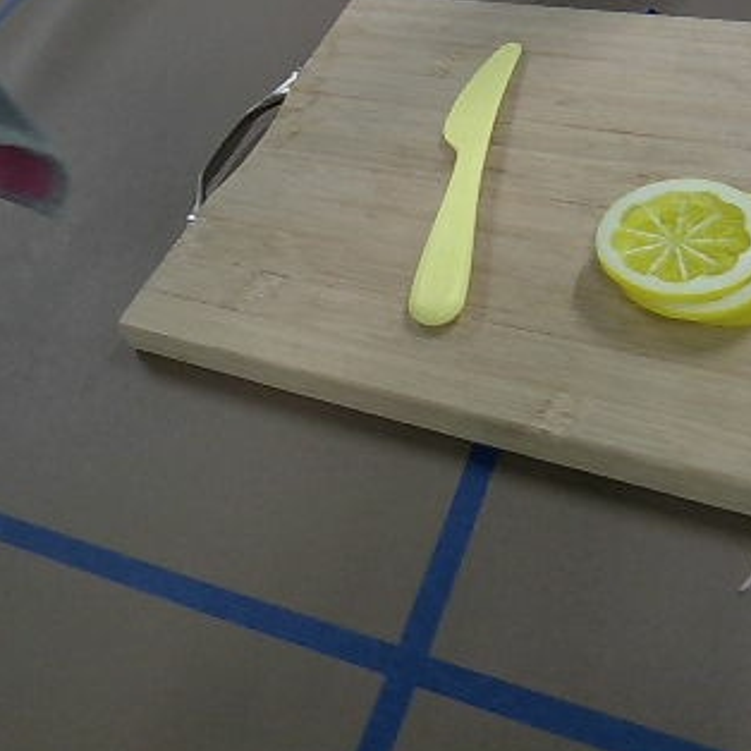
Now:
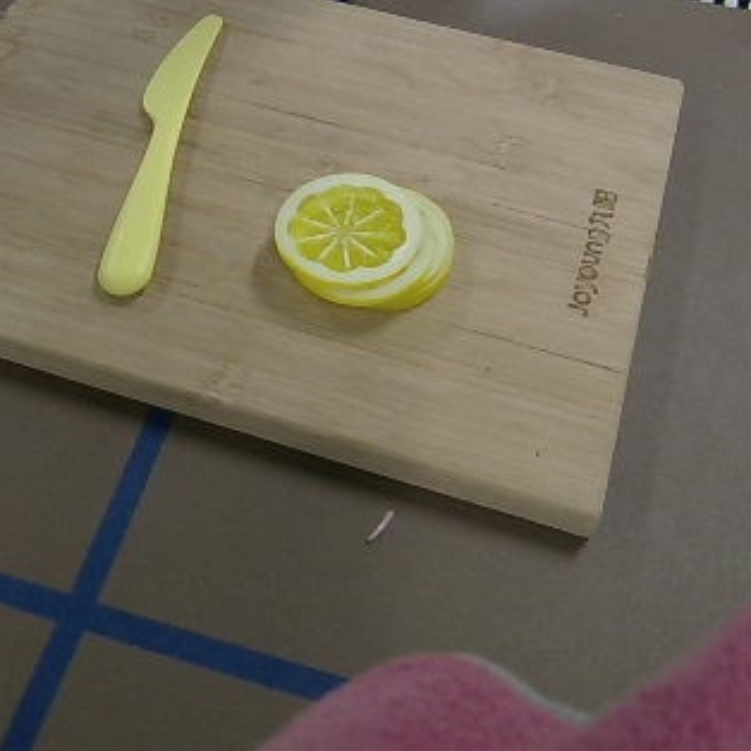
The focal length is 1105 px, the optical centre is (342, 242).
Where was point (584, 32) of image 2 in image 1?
out of view
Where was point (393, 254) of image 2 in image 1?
[738, 260]
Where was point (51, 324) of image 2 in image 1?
[363, 359]
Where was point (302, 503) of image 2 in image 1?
[654, 547]
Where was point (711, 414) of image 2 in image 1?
out of view
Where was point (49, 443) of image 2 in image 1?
[367, 484]
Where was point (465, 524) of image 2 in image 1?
out of view
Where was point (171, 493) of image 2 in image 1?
[501, 537]
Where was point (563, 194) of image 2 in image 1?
out of view
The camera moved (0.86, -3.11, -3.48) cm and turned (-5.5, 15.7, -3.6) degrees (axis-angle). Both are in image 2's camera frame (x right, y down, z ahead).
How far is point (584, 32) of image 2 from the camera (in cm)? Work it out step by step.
Same point in image 1: out of view, so can't triangulate
Depth ~ 57.2 cm
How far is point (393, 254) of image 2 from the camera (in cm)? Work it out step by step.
Same point in image 1: (738, 260)
Lens distortion: small
Without the rotation = (738, 260) rotated by (5.5, -15.7, 3.6) degrees = (422, 169)
Shift in y = 169 - 254 = -85 px
Pixels from centre = 169 - 242 = -73 px
Depth = (focal length * move down - pixels from centre * move ahead) / shift = (1105 * (-3.11) - (-73) * (-3.48)) / (-85) = (-3436.55 - 254.04) / (-85) = -3690.59 / (-85) = 43.4 cm
